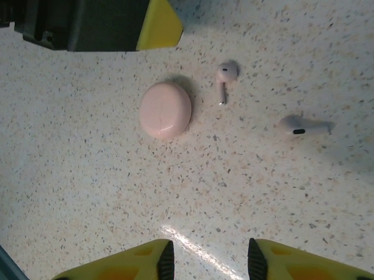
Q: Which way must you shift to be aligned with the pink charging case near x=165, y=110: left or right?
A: left
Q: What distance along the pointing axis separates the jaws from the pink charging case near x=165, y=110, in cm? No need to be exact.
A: about 13 cm
